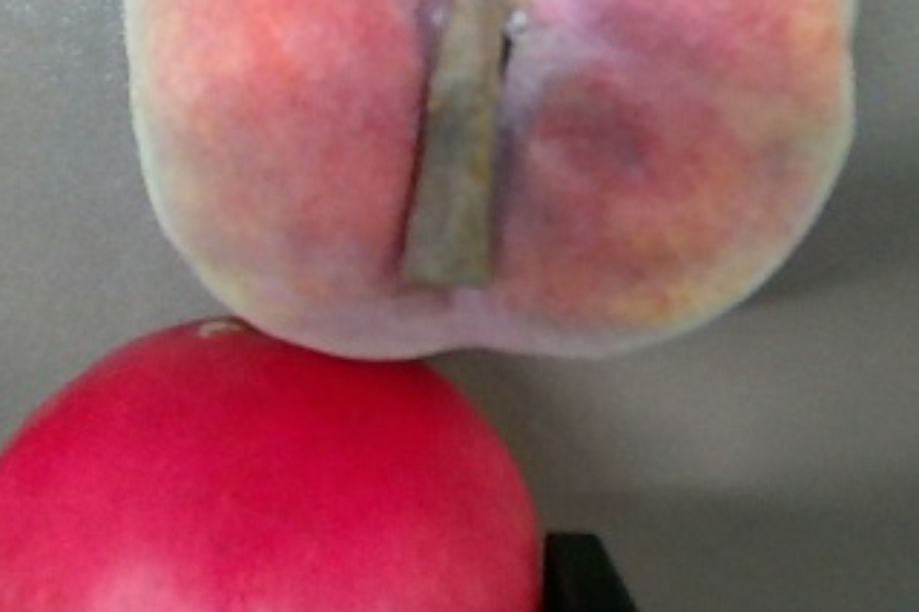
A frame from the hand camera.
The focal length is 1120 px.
The peach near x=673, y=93 sits on which side of the fingers, left or right? Answer in a sentence. To bring the tool in line with the peach, nudge it right.
How far is the peach from where the picture was taken? Answer in a sentence. By my estimate, the peach is 10.1 cm from the camera.
Depth reading at the round red pomegranate near x=239, y=584? Answer in a sentence. Along the camera's viewing axis, the round red pomegranate near x=239, y=584 is 11.6 cm out.
As viewed from the wrist camera, by how much is the peach above or below the gripper's line? Answer in a sentence. In the wrist camera image, the vertical offset of the peach from the gripper's pointing line is 7.2 cm up.
